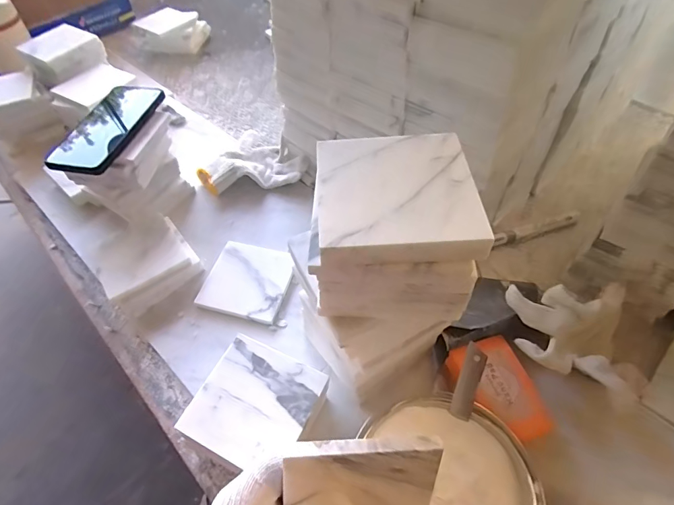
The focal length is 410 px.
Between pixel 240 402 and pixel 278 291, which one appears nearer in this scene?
pixel 240 402

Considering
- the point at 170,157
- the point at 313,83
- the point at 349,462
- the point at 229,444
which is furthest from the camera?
the point at 170,157

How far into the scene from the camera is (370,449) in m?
0.257

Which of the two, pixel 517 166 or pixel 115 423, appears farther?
pixel 115 423

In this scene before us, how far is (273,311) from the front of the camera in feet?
1.580

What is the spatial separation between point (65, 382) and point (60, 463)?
254mm

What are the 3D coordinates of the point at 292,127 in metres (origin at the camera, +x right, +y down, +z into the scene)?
(-0.065, -0.182, 0.598)

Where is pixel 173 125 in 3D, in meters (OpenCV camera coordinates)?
(-0.294, -0.228, 0.727)

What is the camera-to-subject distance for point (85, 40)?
2.265ft

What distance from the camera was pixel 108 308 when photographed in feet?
1.653

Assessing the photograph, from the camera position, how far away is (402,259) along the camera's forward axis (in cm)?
24.9

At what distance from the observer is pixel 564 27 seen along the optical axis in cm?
34.7

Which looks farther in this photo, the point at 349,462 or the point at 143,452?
the point at 143,452

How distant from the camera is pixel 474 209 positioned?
0.252 m

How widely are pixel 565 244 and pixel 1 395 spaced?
1.649m

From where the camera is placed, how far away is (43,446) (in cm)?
121.6

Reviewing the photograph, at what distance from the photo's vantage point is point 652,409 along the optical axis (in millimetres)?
409

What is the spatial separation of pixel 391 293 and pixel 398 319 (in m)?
0.042

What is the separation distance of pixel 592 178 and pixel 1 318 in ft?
6.012

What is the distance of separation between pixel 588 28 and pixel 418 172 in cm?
26.0

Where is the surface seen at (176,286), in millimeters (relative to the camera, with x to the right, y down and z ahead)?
(-199, 42, 504)

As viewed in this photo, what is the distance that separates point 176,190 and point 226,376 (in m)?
0.324

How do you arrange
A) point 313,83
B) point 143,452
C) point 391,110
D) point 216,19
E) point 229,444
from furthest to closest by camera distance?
point 143,452 → point 216,19 → point 313,83 → point 391,110 → point 229,444
